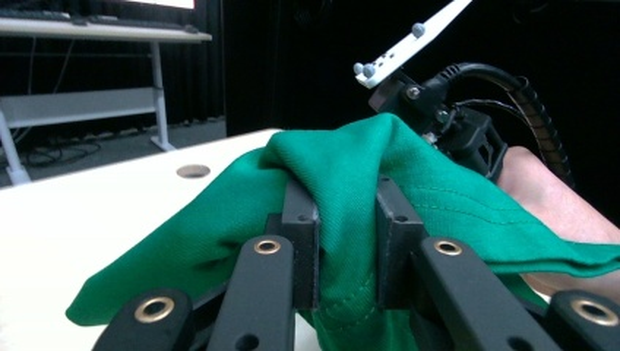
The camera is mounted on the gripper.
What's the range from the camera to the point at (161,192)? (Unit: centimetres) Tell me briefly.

Along the camera's viewing axis, the point at (161,192) is 42.0 centimetres out.

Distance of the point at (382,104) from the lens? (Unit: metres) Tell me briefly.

The camera is separated from the point at (382,104) by 0.176 metres.

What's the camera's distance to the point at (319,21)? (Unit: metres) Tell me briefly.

The estimated depth of the point at (319,21) from the camera is 1.459 metres.

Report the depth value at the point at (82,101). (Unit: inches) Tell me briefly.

From the lens, the point at (82,101) is about 68.0 inches away.

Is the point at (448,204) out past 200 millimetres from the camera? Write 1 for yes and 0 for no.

0

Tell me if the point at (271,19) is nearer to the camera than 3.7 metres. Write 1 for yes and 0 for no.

1

